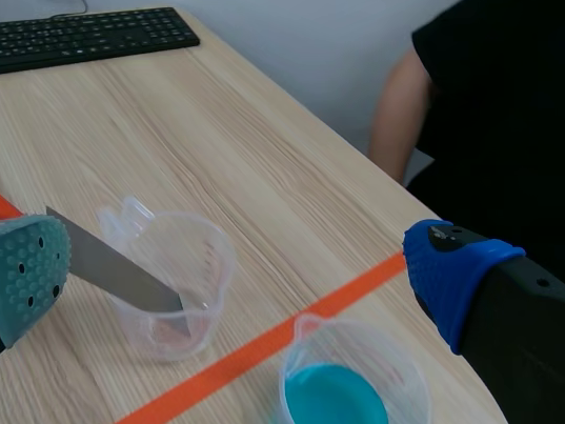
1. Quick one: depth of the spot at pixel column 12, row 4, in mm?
802
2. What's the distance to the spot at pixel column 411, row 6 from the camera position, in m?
0.744
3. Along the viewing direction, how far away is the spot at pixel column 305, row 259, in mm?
415
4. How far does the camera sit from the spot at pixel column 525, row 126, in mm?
556
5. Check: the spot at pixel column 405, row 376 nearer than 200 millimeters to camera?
No
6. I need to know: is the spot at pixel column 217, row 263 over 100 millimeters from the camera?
Yes
